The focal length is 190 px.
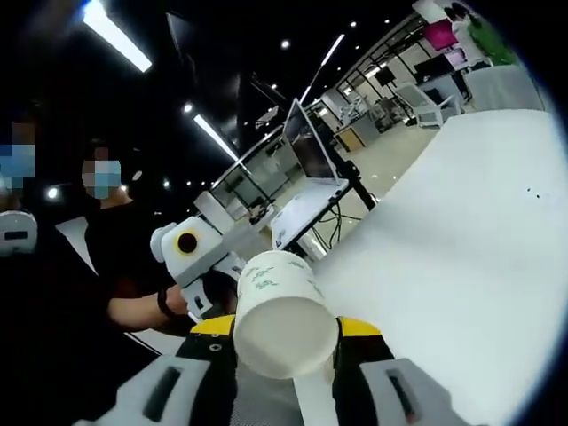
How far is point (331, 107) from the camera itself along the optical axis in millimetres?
4977

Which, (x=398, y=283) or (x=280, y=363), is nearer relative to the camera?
(x=280, y=363)

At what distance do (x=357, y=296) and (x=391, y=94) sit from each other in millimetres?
5698

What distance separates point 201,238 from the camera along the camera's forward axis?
19.5cm

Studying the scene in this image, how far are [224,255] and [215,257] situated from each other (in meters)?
0.012

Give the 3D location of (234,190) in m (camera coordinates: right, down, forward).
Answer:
(-1.560, -1.159, 5.602)

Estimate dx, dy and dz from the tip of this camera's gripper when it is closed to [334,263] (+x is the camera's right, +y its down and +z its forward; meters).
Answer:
(0.129, 0.046, 0.384)

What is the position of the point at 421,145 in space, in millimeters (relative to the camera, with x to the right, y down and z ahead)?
(2089, -1251, 2089)

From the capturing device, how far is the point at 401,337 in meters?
0.211

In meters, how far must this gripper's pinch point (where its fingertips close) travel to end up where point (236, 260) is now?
0.108

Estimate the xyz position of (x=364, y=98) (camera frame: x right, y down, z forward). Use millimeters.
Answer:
(2312, -3767, 4094)

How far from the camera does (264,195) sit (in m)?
5.709

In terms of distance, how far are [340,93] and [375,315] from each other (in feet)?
21.744

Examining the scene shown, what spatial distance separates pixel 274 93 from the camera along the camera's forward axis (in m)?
0.505

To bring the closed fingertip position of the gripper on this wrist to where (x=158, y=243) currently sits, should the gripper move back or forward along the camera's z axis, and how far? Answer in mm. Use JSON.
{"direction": "forward", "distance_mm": 65}

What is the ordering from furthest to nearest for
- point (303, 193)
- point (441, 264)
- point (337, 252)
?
point (303, 193), point (337, 252), point (441, 264)

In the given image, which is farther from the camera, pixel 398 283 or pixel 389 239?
pixel 389 239

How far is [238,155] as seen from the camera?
206.78 inches

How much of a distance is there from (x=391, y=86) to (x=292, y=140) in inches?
185.12

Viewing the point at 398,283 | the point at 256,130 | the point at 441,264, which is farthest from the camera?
the point at 256,130

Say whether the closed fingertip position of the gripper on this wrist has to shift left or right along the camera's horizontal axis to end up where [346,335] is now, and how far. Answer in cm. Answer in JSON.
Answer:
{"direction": "right", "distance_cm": 2.0}

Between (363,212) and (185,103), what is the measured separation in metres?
3.362

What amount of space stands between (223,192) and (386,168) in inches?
185.54

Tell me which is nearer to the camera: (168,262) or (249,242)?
(168,262)

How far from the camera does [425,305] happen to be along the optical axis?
0.218m

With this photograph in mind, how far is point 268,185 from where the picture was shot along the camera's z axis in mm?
5669

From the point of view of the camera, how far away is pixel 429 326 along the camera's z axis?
0.611 ft
